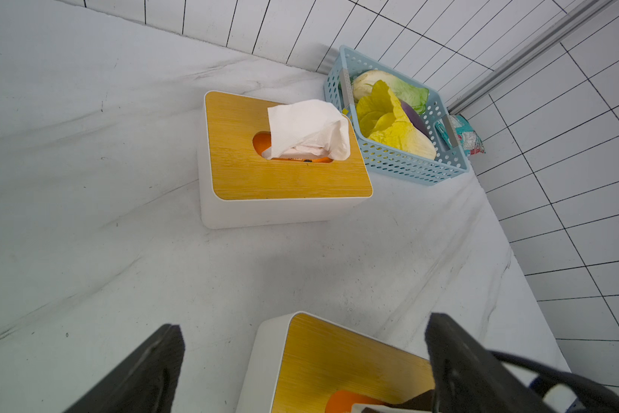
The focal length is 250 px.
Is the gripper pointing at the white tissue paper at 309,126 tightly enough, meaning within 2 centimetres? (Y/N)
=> N
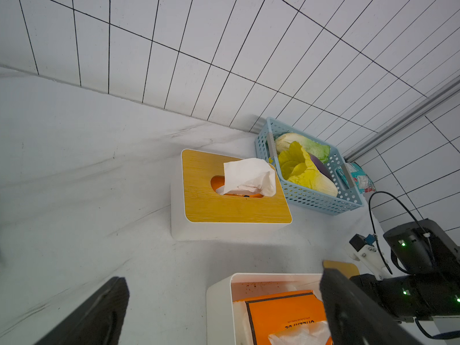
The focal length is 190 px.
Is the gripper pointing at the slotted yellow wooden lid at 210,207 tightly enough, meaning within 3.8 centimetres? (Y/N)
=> N
